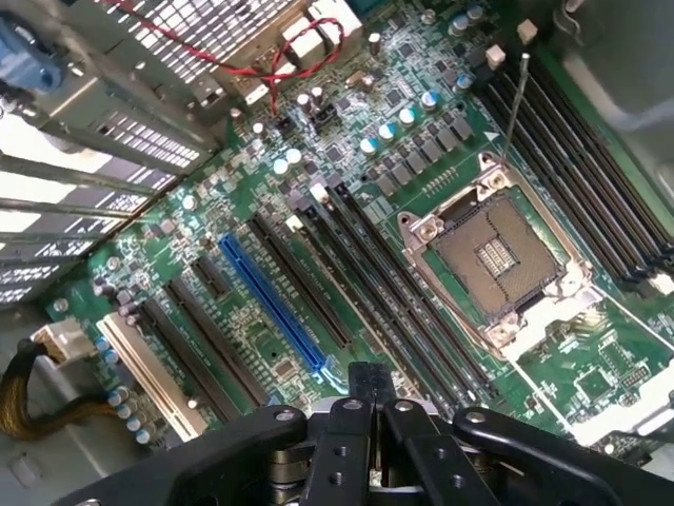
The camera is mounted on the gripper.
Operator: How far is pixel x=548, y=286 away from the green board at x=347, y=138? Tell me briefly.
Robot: Estimated: 5.4 inches.
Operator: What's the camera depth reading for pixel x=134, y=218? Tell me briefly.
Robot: Roughly 9.5 inches.
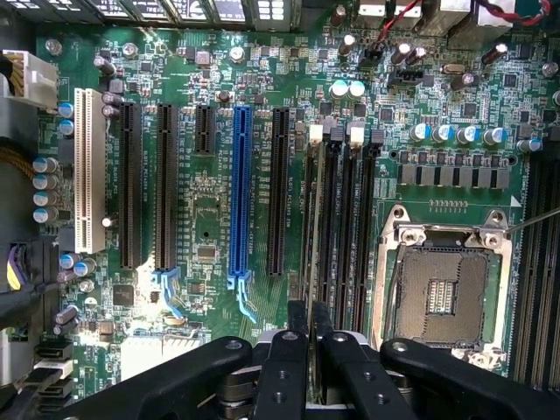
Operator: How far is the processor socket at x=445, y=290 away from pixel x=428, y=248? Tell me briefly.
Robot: Estimated: 1.1 inches.
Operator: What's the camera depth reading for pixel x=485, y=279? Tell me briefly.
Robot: Roughly 7.6 inches.
